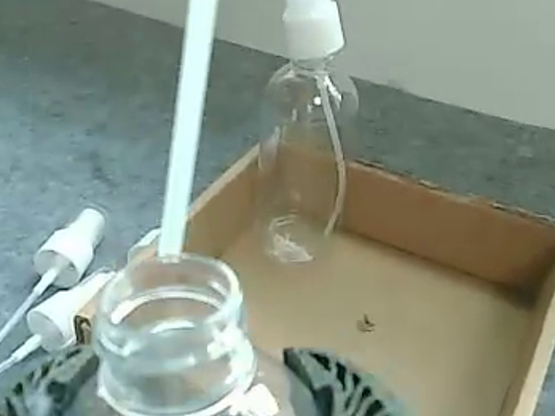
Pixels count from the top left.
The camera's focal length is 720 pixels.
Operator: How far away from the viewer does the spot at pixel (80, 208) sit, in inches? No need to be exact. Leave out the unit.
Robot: 15
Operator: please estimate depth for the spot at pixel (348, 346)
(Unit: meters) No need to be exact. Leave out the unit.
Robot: 0.31
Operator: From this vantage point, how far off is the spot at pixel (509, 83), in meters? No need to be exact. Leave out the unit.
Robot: 0.46
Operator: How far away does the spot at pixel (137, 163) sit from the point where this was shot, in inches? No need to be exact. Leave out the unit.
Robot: 16
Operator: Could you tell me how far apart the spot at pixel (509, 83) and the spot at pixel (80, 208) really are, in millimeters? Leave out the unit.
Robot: 273
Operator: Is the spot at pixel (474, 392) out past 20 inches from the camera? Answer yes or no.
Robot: No.
